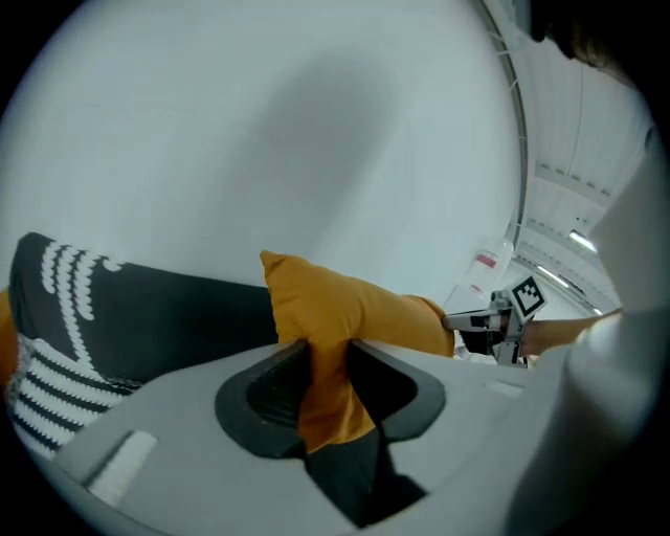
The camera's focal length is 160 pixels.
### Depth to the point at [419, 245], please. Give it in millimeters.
553 mm.

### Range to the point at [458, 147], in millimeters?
412 mm.

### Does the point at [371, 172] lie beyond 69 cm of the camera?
No.

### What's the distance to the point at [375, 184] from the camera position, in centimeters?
35.7 cm.

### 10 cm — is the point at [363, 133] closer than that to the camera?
No.

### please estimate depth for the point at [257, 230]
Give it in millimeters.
291 mm.

